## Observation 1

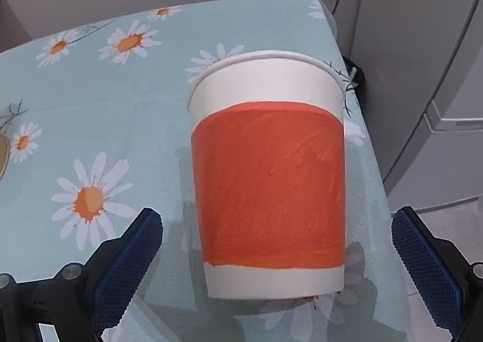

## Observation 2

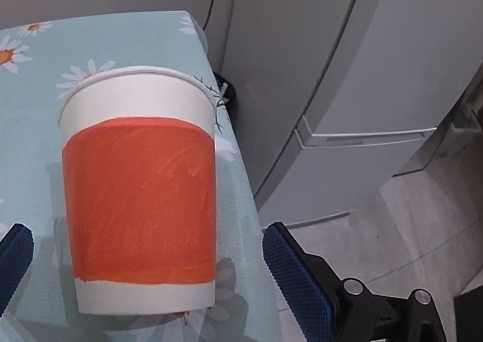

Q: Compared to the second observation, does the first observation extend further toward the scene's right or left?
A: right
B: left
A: B
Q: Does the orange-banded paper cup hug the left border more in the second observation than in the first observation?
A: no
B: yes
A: B
